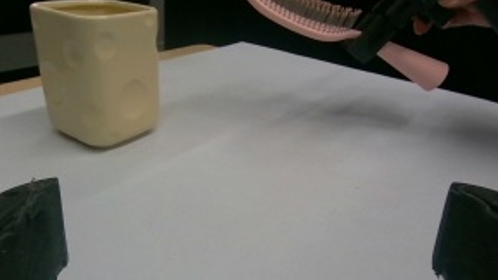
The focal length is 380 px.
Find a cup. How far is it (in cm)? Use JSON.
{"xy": [94, 31], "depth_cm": 27.1}
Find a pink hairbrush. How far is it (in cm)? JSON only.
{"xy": [322, 19], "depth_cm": 35.7}
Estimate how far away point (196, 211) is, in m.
0.265
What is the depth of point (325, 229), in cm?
25.7
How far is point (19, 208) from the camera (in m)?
0.070
